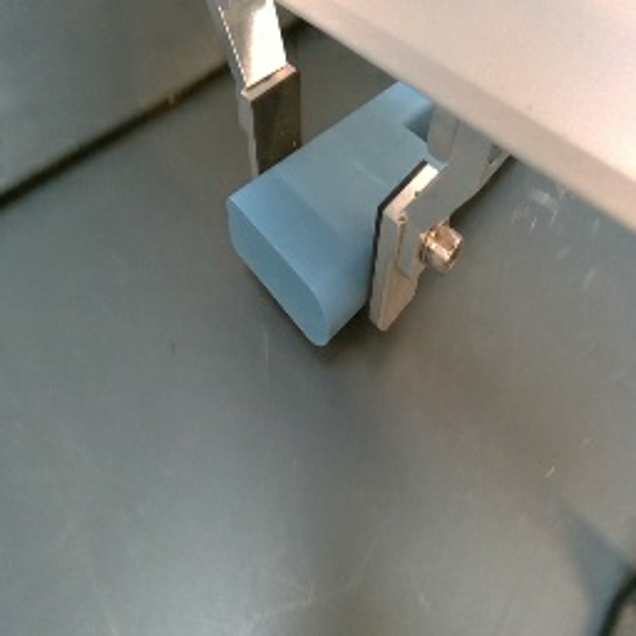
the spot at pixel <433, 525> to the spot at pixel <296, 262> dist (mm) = 75
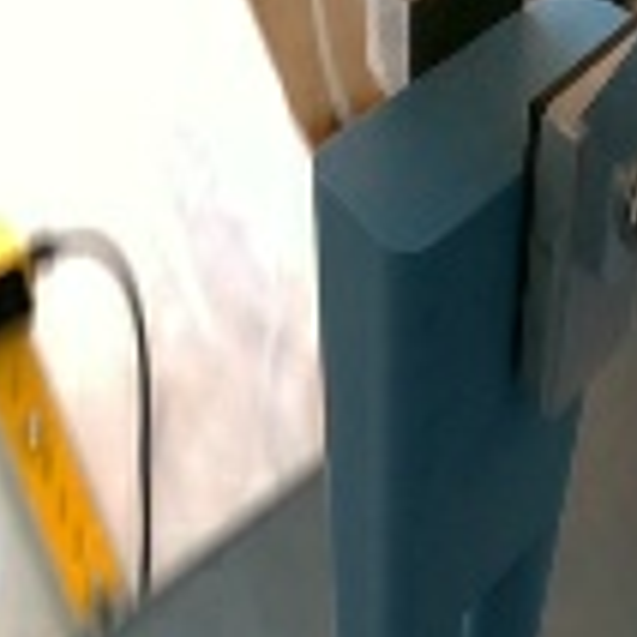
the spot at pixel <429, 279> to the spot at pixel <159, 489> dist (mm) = 557
